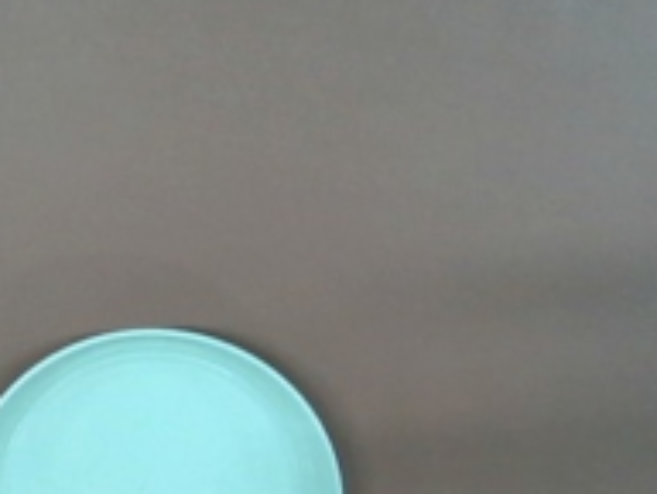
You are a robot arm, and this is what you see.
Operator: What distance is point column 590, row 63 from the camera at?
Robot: 51.0 centimetres.
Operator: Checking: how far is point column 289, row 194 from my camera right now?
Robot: 49.6 centimetres.
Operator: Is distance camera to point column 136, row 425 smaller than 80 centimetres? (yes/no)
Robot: Yes.
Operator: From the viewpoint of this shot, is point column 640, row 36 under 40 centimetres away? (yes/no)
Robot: No.
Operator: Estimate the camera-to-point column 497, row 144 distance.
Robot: 50.8 centimetres.
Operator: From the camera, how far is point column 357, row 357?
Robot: 51.2 centimetres.
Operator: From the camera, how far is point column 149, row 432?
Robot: 49.7 centimetres.
